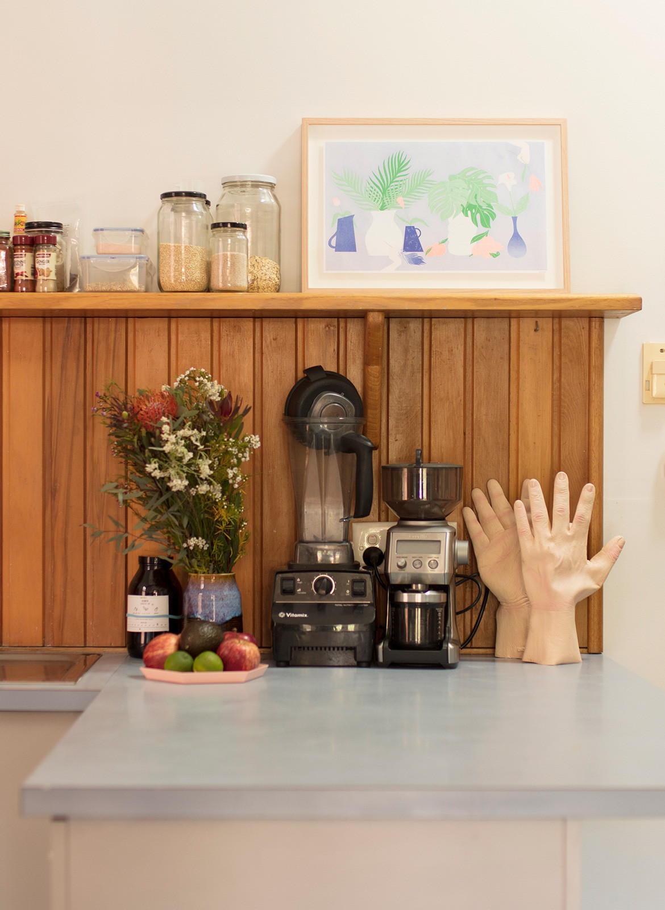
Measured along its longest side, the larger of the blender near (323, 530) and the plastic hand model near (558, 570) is the blender.
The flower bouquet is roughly 0.9 ft across.
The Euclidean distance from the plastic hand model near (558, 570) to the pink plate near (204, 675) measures 2.2 ft.
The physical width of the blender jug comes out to 0.5 ft.
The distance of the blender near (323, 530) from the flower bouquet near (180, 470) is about 1.0 ft.
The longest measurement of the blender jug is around 1.1 ft.
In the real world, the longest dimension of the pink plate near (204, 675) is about 0.6 ft.
